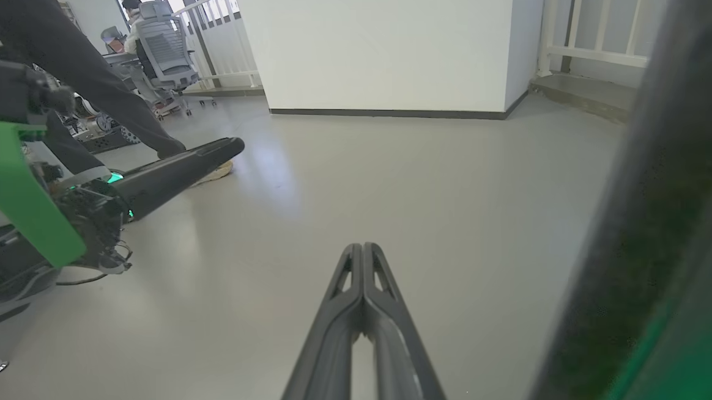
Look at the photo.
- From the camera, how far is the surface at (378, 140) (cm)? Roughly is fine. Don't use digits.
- One hundred fifty centimetres.
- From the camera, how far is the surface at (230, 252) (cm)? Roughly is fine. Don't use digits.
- Eighty-eight centimetres.
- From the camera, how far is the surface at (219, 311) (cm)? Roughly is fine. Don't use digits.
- Seventy centimetres.
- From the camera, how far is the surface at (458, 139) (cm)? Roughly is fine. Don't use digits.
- One hundred thirty-eight centimetres.
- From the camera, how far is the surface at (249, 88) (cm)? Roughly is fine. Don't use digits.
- Two hundred ninety-four centimetres.
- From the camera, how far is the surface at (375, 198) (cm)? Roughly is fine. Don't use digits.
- One hundred two centimetres.
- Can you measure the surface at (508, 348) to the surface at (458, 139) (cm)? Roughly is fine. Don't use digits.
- One hundred three centimetres.
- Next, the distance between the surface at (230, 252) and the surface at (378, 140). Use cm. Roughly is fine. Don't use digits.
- Ninety-one centimetres.
